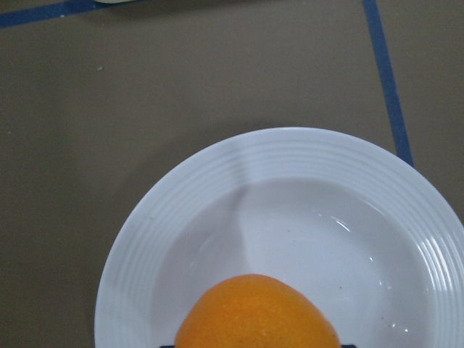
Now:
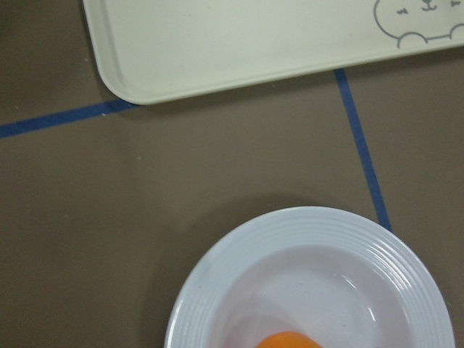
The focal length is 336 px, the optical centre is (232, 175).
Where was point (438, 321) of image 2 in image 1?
out of view
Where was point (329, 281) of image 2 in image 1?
[325, 230]
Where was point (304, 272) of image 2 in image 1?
[294, 216]
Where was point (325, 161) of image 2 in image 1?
[332, 82]
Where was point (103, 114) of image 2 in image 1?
[61, 16]
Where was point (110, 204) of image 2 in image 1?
[65, 121]
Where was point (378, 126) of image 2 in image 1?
[405, 41]
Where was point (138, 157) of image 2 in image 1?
[100, 68]
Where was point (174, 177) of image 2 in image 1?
[141, 94]
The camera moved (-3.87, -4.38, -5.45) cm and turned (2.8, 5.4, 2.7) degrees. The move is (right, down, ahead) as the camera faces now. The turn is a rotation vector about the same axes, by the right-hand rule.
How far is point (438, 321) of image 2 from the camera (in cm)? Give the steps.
In image 1: out of view, so can't triangulate
Estimated depth ≈ 26.1 cm
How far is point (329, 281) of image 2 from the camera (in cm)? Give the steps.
In image 1: (325, 230)
Lens distortion: small
Without the rotation = (325, 230) rotated by (-2.8, -5.4, -2.7) degrees = (295, 242)
Parallax in y = 242 - 281 = -39 px
Pixels from centre = 242 - 175 = 67 px
Depth = (focal length * move down - pixels from centre * move ahead) / parallax = (336 * (-4.38) - 67 * (-5.45)) / (-39) = (-1471.68 - (-365.15)) / (-39) = -1106.53 / (-39) = 28.4 cm
